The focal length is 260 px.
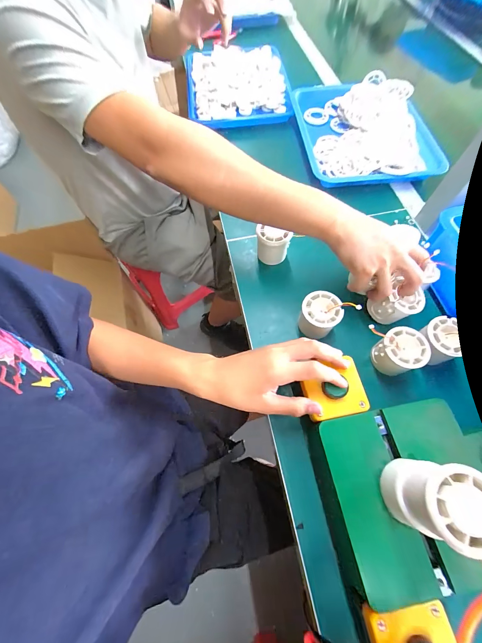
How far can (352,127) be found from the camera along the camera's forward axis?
1.954ft

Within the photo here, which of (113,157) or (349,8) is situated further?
(349,8)

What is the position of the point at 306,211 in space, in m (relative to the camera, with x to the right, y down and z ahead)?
(0.081, -0.136, 0.325)

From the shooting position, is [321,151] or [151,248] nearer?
[321,151]

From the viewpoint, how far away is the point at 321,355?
307mm

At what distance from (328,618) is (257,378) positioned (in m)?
0.246

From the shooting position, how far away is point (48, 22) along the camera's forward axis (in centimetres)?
30.0

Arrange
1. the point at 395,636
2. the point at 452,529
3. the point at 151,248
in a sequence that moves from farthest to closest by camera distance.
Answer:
the point at 151,248 > the point at 395,636 > the point at 452,529

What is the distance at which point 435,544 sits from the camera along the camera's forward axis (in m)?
0.260

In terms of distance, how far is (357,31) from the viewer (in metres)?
1.698

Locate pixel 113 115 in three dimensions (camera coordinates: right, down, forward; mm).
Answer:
(-153, -247, 317)

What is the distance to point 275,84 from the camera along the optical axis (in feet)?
2.204

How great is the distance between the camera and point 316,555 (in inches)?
11.96

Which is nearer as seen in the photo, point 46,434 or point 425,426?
point 46,434

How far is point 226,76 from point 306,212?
633 mm

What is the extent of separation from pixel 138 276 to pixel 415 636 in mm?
1066

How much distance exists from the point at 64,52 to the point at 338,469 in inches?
22.64

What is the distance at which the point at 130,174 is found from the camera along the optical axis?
57.7 cm

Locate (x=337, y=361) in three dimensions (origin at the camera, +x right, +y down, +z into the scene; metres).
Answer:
(0.114, 0.047, 0.313)

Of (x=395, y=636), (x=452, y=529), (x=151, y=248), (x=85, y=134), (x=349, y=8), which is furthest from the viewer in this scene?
(x=349, y=8)

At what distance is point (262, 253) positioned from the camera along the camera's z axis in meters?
0.451

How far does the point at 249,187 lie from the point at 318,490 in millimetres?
387

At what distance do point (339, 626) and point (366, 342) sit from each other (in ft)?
1.047
